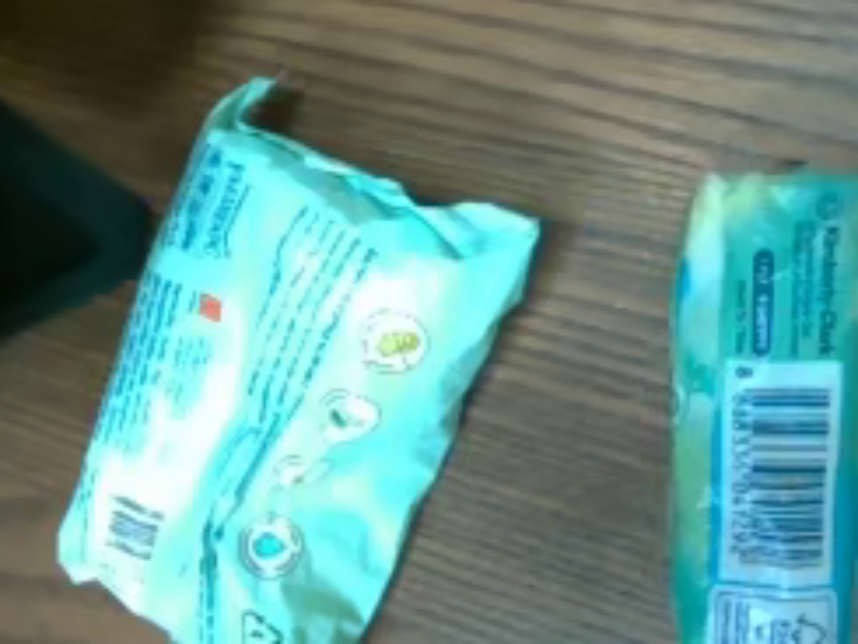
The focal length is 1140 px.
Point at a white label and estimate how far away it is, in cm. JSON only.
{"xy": [786, 393], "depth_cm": 15.9}
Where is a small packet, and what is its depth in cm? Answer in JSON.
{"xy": [327, 292], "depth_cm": 20.7}
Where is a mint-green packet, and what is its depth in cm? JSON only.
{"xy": [779, 253], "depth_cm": 15.8}
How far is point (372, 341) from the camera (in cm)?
20.7
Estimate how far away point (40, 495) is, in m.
0.278
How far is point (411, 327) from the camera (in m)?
0.203
